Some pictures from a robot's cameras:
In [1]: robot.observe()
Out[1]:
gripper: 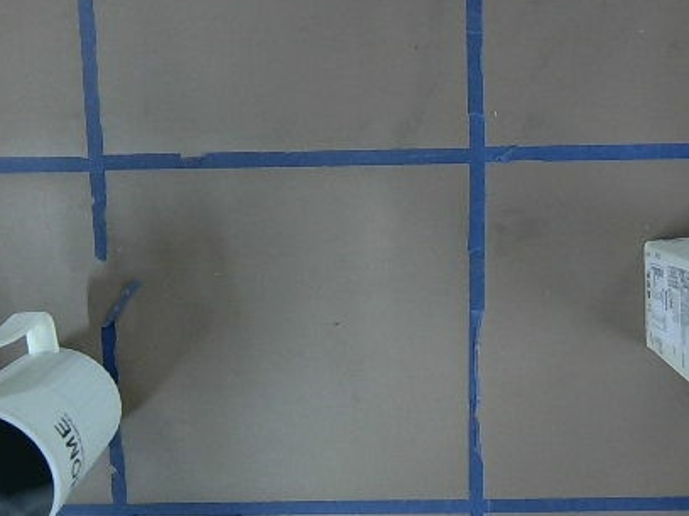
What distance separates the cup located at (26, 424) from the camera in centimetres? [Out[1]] 43.5 centimeters
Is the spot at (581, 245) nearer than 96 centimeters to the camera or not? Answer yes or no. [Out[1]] yes
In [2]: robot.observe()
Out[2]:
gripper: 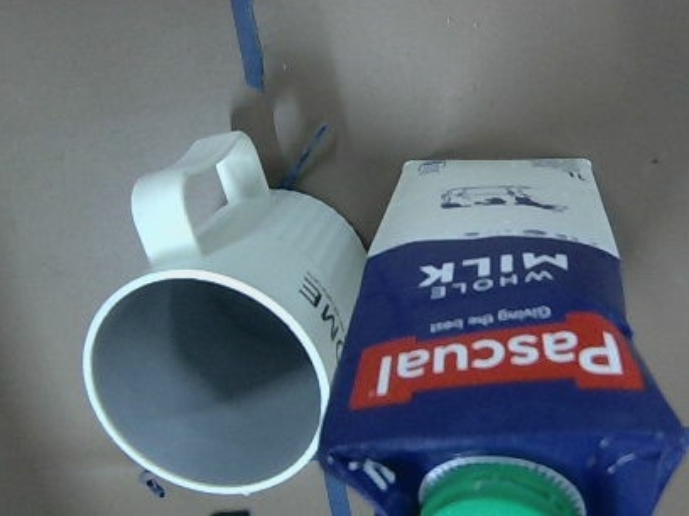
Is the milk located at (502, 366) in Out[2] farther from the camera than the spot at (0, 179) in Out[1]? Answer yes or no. no
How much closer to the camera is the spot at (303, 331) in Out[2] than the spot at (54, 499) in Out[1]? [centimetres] 19.6 centimeters
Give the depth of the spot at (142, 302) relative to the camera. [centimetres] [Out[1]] 53.4 centimeters
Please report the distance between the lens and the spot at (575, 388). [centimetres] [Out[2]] 14.9 centimeters
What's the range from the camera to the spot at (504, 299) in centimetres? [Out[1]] 50.9 centimeters
